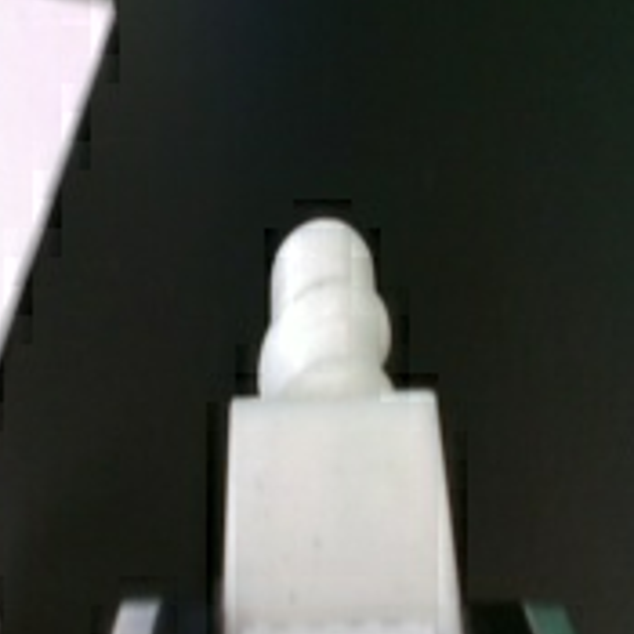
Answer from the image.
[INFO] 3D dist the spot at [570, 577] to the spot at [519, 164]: 2.6 inches
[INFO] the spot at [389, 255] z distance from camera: 5.7 inches
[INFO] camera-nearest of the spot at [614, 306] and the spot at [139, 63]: The spot at [614, 306]
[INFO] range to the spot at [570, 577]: 4.5 inches
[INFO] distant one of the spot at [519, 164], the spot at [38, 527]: The spot at [519, 164]
